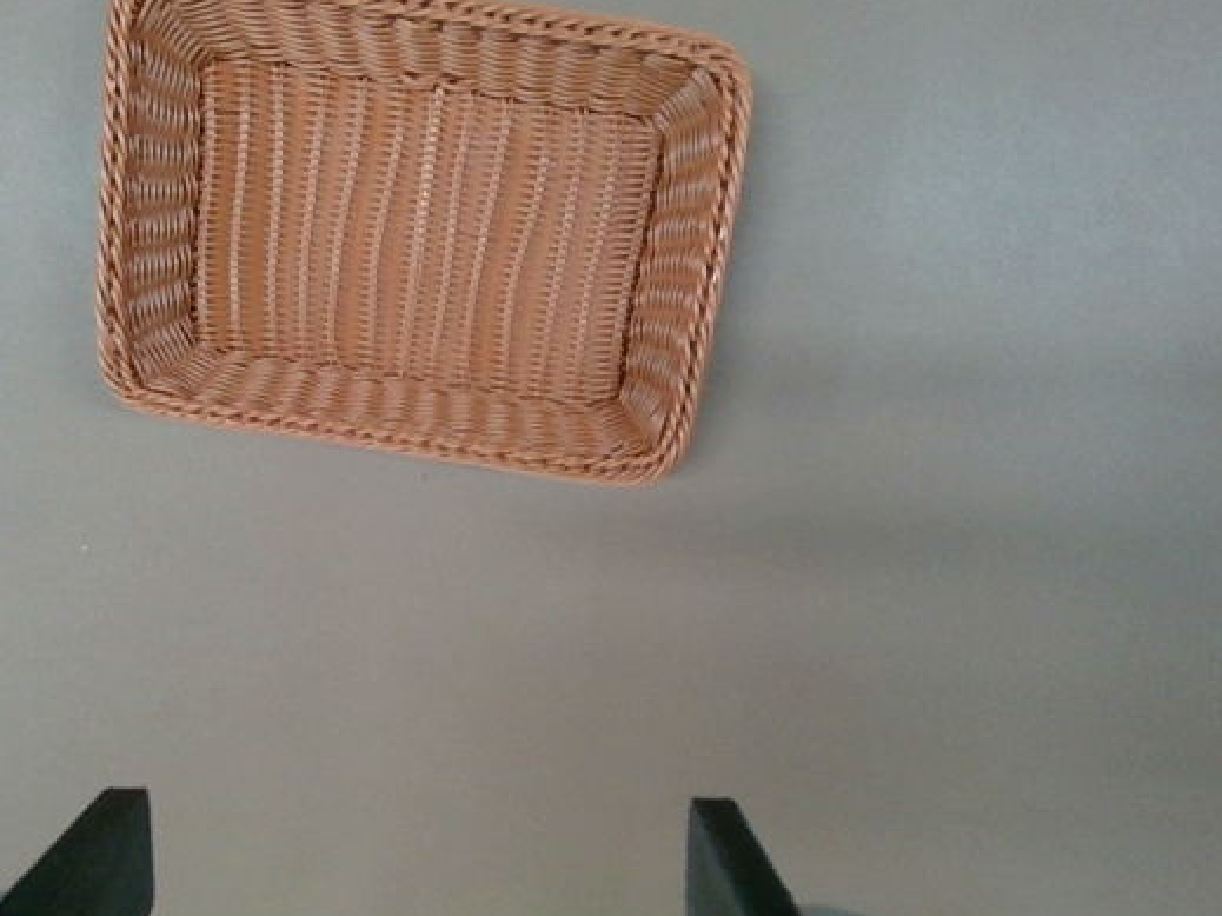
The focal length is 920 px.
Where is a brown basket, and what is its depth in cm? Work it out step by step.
Position in the image: (410, 220)
Opposite edges: (105, 172), (721, 267)
Span in pixels = √((721 − 105)² + (267 − 172)²) = 623 px
Real span ≈ 34.3 cm
Depth = focal length × real span ÷ span in pixels = 920 × 34.3 ÷ 623 = 50.7 cm
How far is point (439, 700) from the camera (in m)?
0.63
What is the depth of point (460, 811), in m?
0.66
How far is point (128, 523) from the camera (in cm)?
60.6
